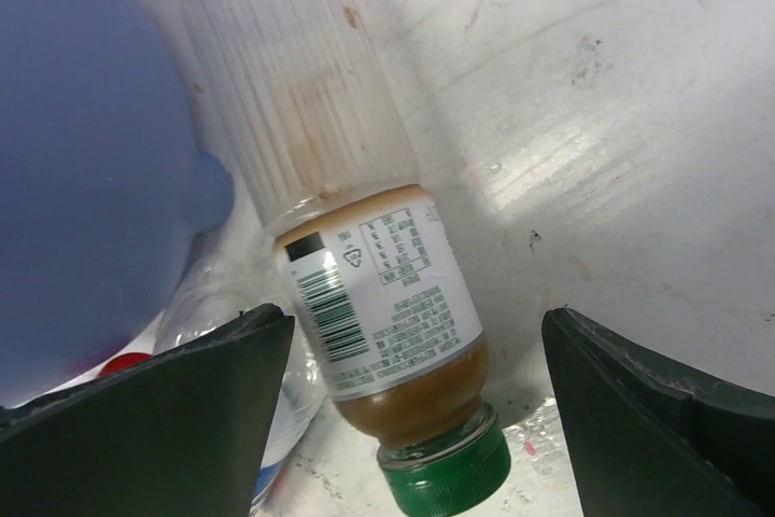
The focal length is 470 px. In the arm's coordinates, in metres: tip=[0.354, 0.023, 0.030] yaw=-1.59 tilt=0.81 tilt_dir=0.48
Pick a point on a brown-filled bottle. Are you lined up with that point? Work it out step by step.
Brown-filled bottle: pixel (386, 312)
Going straight down, the gripper lands at: (415, 315)
Offset right in the image ≈ 0.006 m, ignoring height (the point only appears left of the landing spot because of the viewpoint)
Offset up in the image ≈ 0.009 m
Image right, in the arm's axes = (cos(yaw), sin(yaw)) = (cos(-1.59), sin(-1.59)) = (-0.019, -1.000)
Image up, in the arm's axes = (-sin(yaw), cos(yaw)) = (1.000, -0.019)
Move = offset right × image right + offset up × image up = 0.006 × (-0.019, -1.000) + 0.009 × (1.000, -0.019) = (0.009, -0.006) m
Target = tip + move = (0.354, 0.023) + (0.009, -0.006) = (0.363, 0.017) m
Length of the move = √(0.009² + (-0.006)²) = 0.011 m
Lined up (within 0.02 m)? 0.011 < 0.02, so yes
